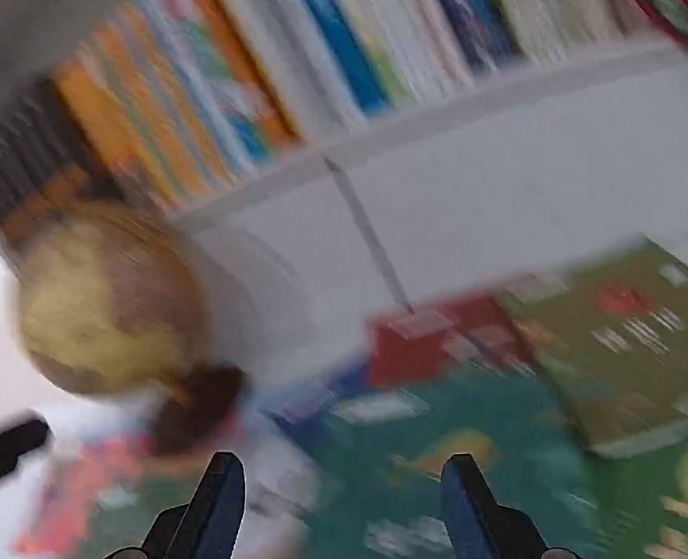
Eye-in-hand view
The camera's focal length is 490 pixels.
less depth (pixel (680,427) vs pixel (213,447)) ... Pixel (680,427).
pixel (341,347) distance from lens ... 50.0 centimeters.
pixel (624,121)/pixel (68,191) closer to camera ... Pixel (624,121).
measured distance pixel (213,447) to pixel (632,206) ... 45.5 centimeters.
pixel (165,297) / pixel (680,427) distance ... 39.1 centimeters.
